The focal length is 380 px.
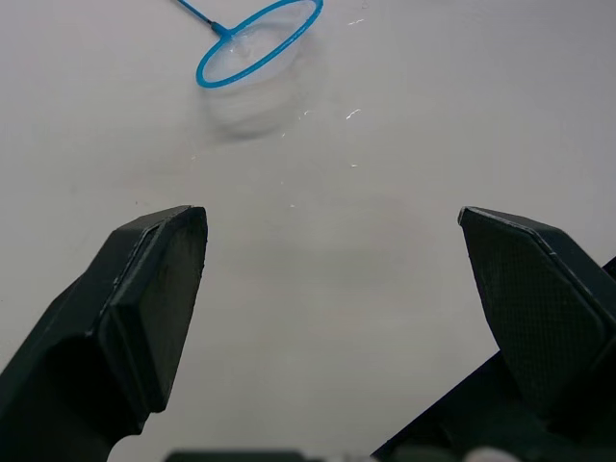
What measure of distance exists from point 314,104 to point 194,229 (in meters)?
0.110

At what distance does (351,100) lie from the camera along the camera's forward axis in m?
0.175

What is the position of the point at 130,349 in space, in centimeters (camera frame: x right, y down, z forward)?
(-2.9, 1.9, 6.1)

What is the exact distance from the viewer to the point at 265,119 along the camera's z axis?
0.174 meters

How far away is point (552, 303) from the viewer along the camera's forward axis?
64 millimetres

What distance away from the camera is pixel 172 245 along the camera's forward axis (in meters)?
0.072

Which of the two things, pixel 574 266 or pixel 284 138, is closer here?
pixel 574 266

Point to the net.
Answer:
(258, 40)

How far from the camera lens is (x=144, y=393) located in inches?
2.56

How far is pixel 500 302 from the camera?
8.3cm

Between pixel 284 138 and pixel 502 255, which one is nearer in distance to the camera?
pixel 502 255

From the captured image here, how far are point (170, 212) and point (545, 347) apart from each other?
0.263 ft

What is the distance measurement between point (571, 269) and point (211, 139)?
14.9cm

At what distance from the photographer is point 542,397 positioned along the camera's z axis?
0.066 m

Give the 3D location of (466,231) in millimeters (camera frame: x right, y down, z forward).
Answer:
(40, 0, 96)

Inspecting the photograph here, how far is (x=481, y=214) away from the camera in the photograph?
0.084 metres

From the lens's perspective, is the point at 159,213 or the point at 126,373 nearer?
the point at 126,373
